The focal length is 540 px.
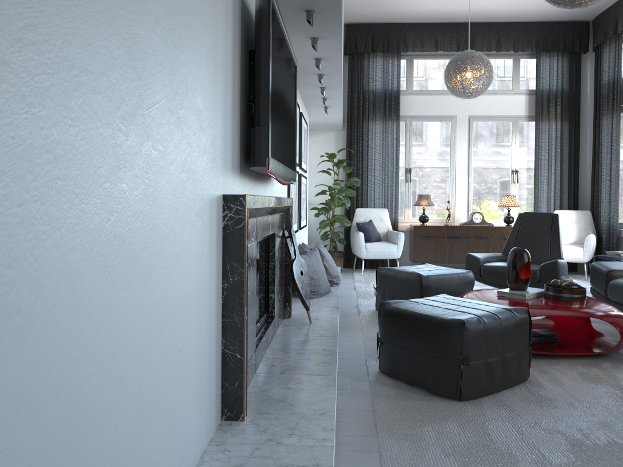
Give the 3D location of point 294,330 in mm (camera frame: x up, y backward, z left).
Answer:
(-685, -3112, 100)

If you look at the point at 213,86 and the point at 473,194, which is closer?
the point at 213,86

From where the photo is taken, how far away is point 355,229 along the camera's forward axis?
7051mm

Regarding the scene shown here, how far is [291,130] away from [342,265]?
4684 mm

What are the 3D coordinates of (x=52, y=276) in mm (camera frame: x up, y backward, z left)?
(-91, -750, 361)

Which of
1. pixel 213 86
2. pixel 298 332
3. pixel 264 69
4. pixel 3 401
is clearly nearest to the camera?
pixel 3 401

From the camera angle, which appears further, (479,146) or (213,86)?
(479,146)

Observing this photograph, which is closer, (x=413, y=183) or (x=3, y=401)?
(x=3, y=401)

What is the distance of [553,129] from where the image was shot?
23.4 feet

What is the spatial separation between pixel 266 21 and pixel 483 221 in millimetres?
5452

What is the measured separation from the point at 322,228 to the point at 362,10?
2.79 meters

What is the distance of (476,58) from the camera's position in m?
5.59

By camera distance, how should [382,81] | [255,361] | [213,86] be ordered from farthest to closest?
[382,81]
[255,361]
[213,86]

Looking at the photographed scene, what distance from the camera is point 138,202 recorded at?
1.06 m

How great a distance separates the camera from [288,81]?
2.77m

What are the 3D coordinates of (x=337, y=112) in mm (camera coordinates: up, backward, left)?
(1098, -5932, -284)

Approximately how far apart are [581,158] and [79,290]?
24.8 feet

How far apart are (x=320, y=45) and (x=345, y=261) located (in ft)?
14.0

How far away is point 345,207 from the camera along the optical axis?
6.77 meters

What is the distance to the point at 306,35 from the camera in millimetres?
3215

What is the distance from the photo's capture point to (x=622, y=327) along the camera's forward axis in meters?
3.03

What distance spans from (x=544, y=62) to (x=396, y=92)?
1.96m

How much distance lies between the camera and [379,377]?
275 cm
